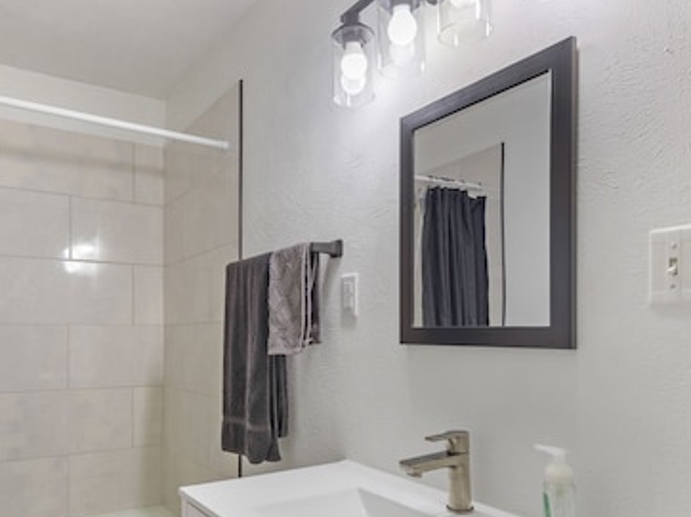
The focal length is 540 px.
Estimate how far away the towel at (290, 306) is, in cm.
149.7
